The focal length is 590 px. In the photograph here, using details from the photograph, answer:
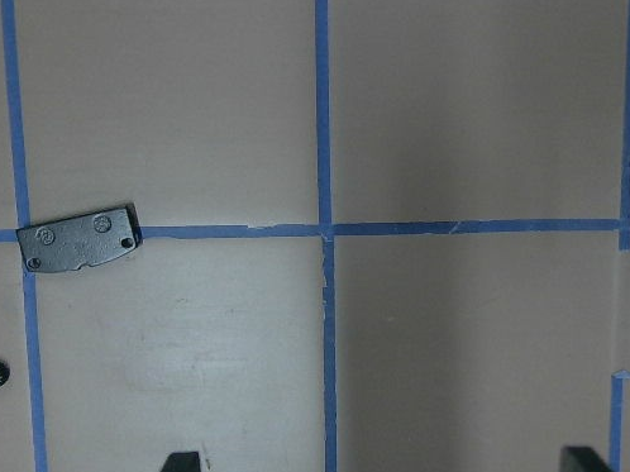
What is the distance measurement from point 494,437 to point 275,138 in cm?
30.7

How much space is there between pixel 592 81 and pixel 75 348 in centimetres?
46.6

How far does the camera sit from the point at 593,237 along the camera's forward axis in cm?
47.1

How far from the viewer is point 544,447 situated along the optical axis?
48.6 cm

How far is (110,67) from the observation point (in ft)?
1.51

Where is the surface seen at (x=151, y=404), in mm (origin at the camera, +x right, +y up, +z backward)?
(-135, -139, -485)

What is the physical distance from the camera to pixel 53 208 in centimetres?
47.1

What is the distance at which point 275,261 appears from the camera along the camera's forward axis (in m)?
0.47

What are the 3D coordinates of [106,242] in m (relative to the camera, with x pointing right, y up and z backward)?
(-0.163, -0.005, -0.464)

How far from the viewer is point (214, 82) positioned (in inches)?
18.17

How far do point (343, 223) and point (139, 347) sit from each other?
0.19 metres

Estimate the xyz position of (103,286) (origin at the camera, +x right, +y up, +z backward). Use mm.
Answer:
(-170, -41, -476)

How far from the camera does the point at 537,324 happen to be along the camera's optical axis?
0.48 meters

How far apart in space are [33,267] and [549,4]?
1.485ft

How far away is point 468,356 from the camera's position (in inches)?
18.89

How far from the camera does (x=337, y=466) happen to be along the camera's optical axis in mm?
489

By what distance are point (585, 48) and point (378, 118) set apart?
0.17 m

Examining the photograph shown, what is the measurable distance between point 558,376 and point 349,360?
0.17 m
